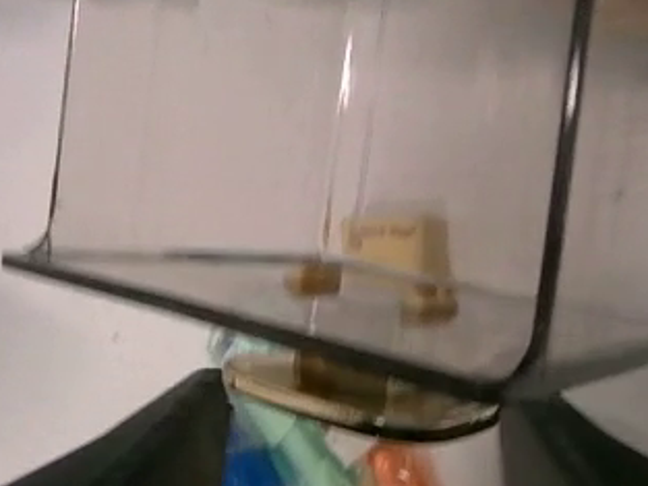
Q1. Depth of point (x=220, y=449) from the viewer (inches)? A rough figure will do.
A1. 6 in

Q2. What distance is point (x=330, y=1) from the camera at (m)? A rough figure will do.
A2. 0.27 m

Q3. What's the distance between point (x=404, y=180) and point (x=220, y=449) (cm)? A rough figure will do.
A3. 13 cm

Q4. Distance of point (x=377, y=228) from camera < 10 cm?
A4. no

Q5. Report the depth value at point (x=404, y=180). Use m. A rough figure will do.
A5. 0.25 m

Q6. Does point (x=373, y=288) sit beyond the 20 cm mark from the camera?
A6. yes

